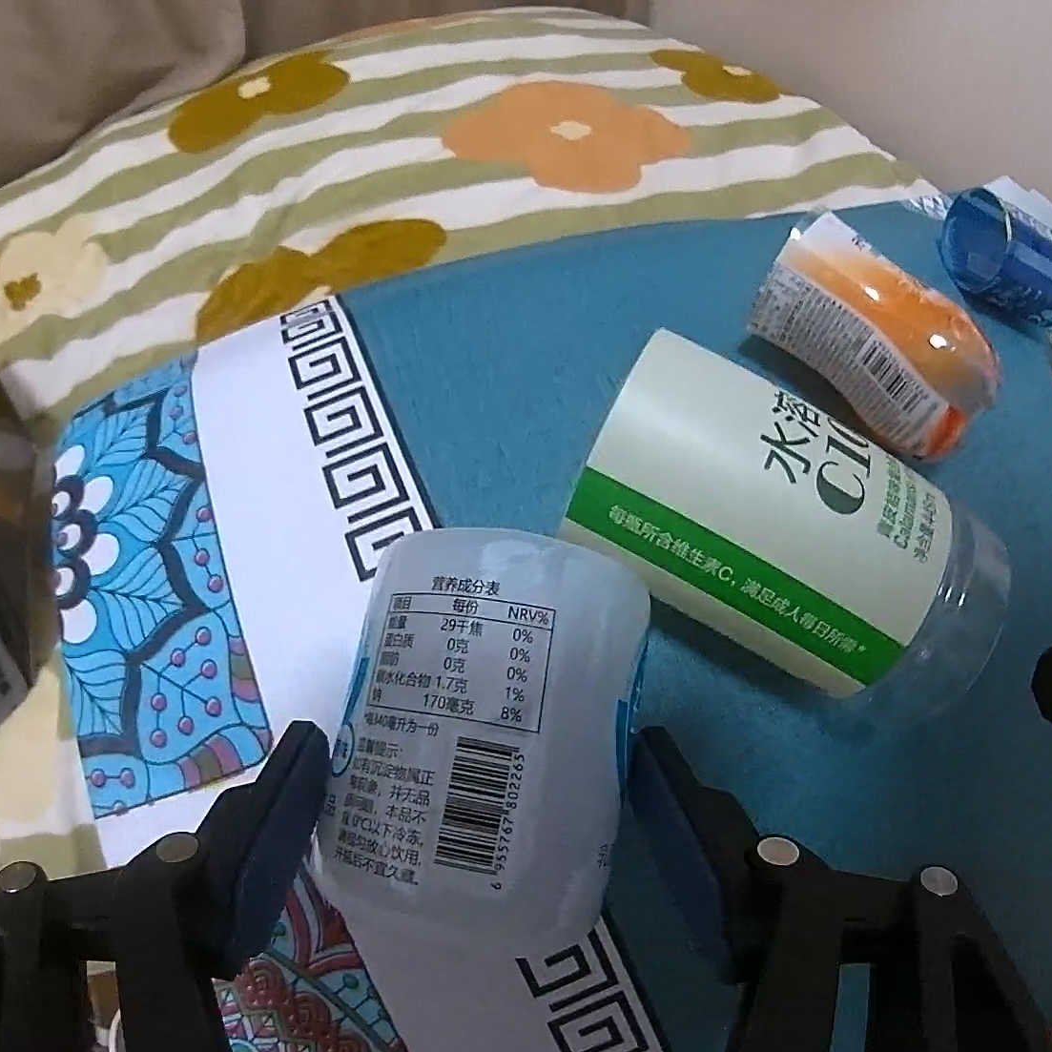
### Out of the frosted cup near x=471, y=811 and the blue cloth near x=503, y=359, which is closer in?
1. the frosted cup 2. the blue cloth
1. the frosted cup

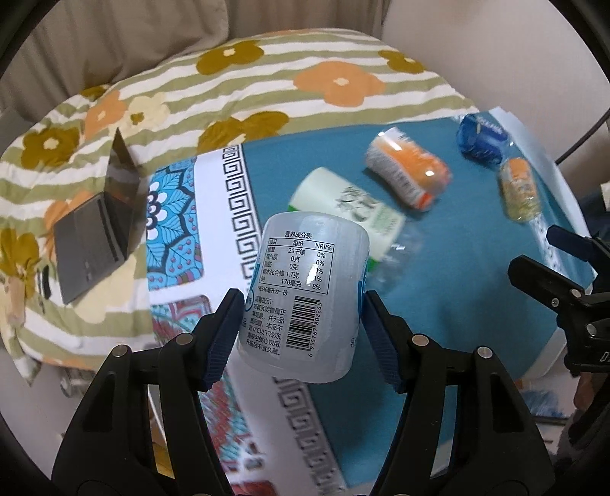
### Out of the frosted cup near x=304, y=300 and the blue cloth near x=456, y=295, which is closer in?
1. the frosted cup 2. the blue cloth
1. the frosted cup

